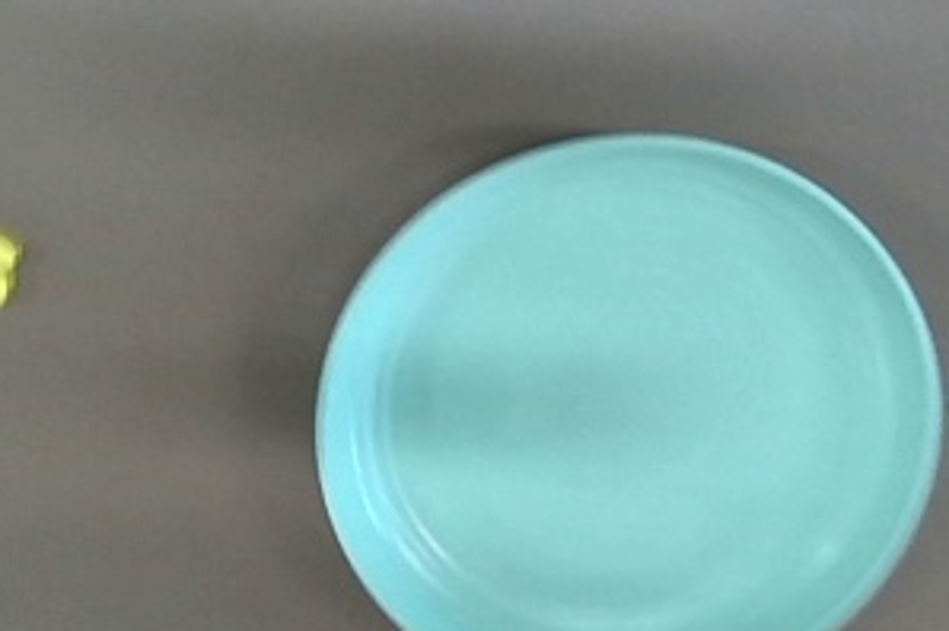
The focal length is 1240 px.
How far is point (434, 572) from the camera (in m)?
0.426
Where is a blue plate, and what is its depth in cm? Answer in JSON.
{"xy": [632, 390], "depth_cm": 40.8}
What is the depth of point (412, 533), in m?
0.421
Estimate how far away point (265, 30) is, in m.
0.375
